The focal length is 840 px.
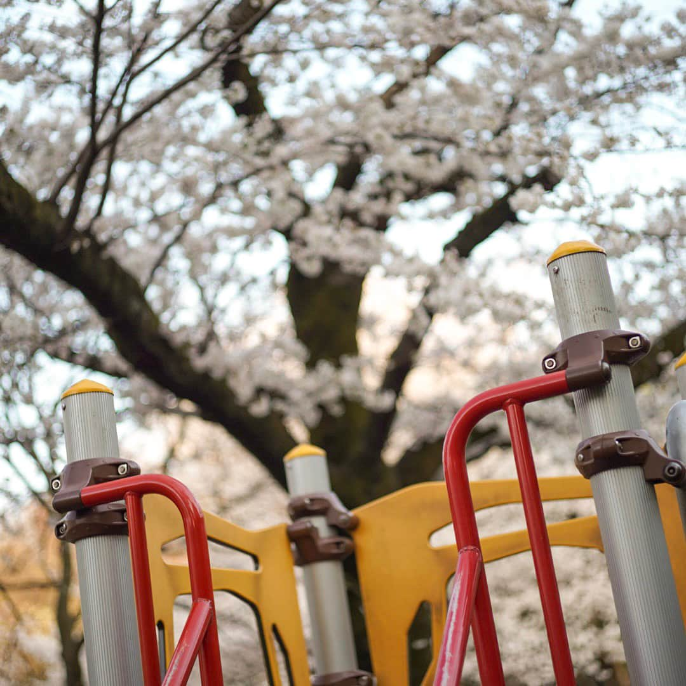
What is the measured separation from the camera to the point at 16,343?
16.9 ft

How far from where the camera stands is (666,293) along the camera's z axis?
17.6 feet

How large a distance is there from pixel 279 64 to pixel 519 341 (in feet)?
10.2

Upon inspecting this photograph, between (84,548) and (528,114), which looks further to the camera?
(528,114)

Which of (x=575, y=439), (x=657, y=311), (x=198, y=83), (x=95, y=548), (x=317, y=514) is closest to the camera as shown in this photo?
(x=95, y=548)

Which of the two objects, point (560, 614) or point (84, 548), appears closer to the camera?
point (560, 614)

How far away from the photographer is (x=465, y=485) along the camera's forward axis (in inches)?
69.1

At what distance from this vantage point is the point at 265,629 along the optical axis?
9.52 ft

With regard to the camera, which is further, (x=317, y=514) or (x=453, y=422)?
(x=317, y=514)

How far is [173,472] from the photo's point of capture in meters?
9.65

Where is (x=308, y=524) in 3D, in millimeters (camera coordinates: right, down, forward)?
(-124, 649, 2996)

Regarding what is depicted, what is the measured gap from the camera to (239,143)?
195 inches

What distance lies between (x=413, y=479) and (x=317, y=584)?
283 cm

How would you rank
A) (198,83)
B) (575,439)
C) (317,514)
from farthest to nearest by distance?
(575,439) > (198,83) > (317,514)

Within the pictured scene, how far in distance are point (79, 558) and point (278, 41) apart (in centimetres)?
285

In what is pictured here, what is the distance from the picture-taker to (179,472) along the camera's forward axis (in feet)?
33.2

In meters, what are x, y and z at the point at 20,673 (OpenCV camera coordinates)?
(-3.26, 3.34, 8.46)

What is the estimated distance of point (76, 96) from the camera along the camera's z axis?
4.20 metres

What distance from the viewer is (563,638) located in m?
1.61

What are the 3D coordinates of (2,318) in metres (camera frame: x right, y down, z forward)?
(-2.05, -0.15, 5.05)

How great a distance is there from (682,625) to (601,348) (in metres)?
0.57

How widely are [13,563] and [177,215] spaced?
5417mm

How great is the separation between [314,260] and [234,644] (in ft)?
15.7
